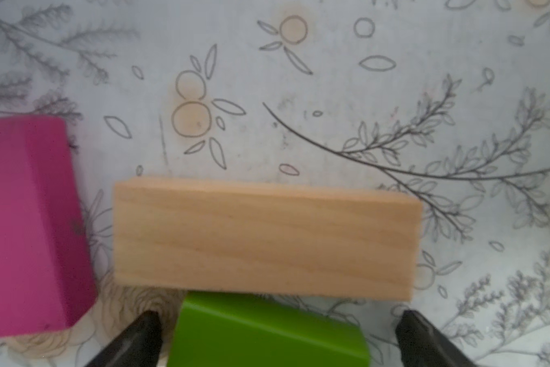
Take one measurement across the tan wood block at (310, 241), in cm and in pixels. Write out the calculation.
Actual size ≈ 9.0 cm
Opposite edges: (113, 230), (418, 248)
Size in the image = √((418 − 113)² + (248 − 230)²) = 306 px
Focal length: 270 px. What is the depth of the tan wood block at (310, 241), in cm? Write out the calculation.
Depth = focal length × actual size ÷ size in the image = 270 × 9.0 ÷ 306 = 7.9 cm
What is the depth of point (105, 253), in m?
0.094
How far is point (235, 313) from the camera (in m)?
0.082
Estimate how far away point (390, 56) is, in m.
0.088
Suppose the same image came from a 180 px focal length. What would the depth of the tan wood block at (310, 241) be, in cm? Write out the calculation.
Depth = focal length × actual size ÷ size in the image = 180 × 9.0 ÷ 306 = 5.3 cm
